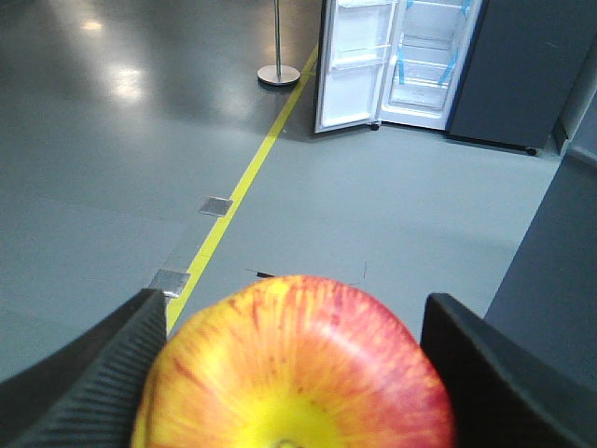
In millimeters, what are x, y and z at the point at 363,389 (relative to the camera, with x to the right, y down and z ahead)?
(12, 34, 87)

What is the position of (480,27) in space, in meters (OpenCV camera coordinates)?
(0.832, -0.828, 2.103)

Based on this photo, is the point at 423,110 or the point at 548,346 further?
the point at 423,110

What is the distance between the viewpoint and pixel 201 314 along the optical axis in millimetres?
104

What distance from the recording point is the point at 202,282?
1.63 metres

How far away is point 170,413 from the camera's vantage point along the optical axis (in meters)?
0.08

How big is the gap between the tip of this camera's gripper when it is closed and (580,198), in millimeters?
970

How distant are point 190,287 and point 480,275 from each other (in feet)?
3.46

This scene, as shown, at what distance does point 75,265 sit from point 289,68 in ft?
6.36

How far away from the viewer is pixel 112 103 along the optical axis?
2.65m

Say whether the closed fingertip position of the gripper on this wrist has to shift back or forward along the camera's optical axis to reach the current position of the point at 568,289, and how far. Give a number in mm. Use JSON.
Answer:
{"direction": "forward", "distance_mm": 779}

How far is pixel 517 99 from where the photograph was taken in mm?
2249

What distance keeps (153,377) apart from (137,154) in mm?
2292

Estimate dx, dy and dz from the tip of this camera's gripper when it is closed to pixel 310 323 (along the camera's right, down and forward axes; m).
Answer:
(0.002, -0.007, -0.028)

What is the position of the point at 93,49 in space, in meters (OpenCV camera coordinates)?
(-1.437, -1.137, 3.276)

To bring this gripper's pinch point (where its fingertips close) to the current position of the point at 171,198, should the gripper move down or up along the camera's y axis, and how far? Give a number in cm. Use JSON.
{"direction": "up", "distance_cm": 7.9}

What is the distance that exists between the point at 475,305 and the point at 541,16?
1315 mm

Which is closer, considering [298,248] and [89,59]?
[298,248]

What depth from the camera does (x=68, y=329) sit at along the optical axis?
1460mm

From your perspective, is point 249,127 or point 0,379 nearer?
point 0,379

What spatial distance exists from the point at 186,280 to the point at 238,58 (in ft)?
6.86

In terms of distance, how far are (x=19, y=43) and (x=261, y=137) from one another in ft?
7.04

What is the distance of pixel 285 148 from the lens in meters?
2.34

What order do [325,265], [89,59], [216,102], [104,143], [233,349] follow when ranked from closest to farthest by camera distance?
[233,349] → [325,265] → [104,143] → [216,102] → [89,59]

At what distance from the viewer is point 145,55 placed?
3222mm

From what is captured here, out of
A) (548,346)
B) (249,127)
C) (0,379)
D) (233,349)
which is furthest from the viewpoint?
(249,127)

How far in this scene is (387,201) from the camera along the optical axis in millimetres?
2039
